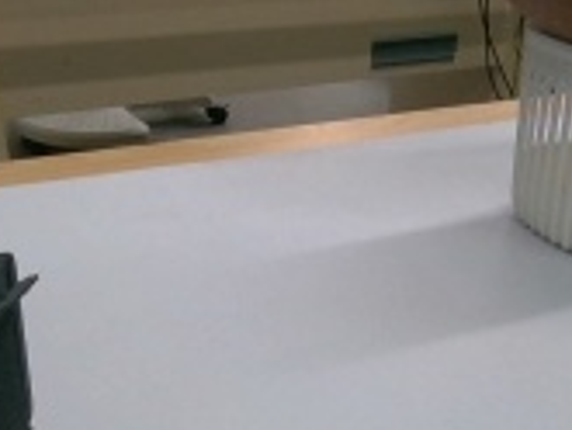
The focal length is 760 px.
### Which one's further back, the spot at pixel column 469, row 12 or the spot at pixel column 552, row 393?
The spot at pixel column 469, row 12

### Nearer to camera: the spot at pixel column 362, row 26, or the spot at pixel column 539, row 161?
The spot at pixel column 539, row 161

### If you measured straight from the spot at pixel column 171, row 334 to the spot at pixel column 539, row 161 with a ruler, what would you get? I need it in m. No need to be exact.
0.19 m

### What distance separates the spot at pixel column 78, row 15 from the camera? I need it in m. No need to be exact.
1.41 m

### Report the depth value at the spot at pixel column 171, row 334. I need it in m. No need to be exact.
0.31 m

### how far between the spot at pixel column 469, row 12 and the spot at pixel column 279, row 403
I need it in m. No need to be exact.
1.55 m

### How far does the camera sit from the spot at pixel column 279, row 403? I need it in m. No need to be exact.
0.27 m

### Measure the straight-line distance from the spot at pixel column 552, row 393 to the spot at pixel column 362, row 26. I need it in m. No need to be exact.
1.42 m

